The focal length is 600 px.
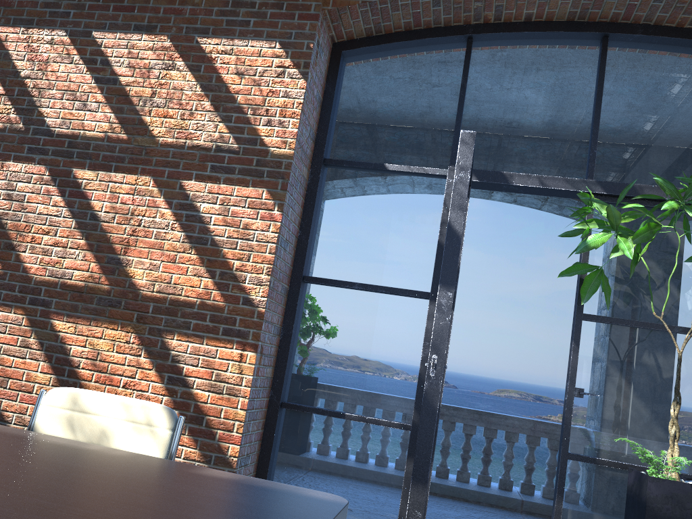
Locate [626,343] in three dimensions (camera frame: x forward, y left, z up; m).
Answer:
(3.59, -1.68, -0.36)

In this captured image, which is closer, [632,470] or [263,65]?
[632,470]

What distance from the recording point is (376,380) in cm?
380

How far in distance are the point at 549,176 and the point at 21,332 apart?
3461mm

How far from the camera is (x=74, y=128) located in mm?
3959

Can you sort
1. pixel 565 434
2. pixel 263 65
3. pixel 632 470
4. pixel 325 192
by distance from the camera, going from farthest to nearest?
1. pixel 325 192
2. pixel 263 65
3. pixel 565 434
4. pixel 632 470

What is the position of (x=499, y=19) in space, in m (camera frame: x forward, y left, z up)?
(3.96, -1.02, 1.74)

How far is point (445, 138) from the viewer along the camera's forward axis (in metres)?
4.00

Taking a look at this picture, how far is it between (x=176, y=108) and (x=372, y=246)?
155 centimetres

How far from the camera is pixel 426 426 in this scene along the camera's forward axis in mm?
2895

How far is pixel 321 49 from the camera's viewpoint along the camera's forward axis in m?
3.93

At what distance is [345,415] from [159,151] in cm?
205

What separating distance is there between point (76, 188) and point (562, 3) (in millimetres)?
3305

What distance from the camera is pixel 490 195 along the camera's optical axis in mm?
7557

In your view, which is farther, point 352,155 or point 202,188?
point 352,155

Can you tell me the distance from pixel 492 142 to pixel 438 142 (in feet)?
1.17

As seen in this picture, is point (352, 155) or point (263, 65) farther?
point (352, 155)

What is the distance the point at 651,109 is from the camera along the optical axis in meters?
3.80

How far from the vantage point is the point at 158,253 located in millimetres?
3696

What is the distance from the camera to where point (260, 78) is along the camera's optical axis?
378cm

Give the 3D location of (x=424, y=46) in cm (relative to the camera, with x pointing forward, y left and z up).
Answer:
(414, -54, 163)

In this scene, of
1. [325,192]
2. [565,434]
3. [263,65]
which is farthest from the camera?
[325,192]

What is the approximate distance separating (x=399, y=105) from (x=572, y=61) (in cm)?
117
